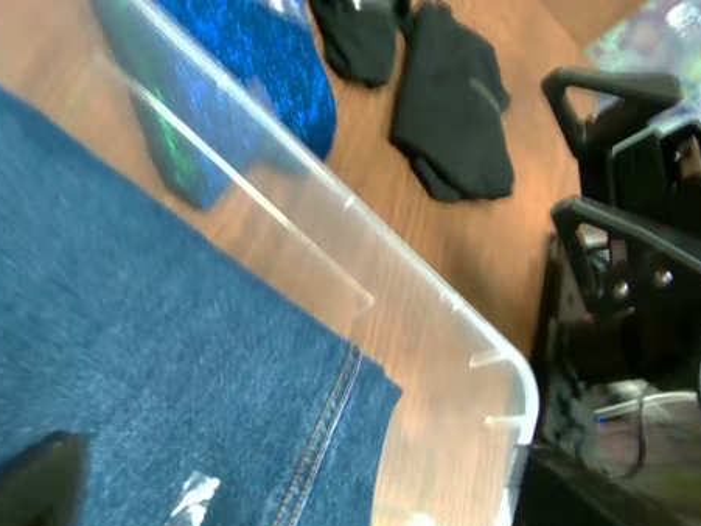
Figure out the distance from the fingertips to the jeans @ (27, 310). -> 15.8cm
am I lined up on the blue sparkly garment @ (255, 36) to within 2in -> No
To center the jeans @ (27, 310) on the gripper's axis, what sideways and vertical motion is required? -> Left by 11.2cm, down by 2.9cm
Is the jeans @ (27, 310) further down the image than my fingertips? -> No
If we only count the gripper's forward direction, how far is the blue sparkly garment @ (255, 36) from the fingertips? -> 33.7cm
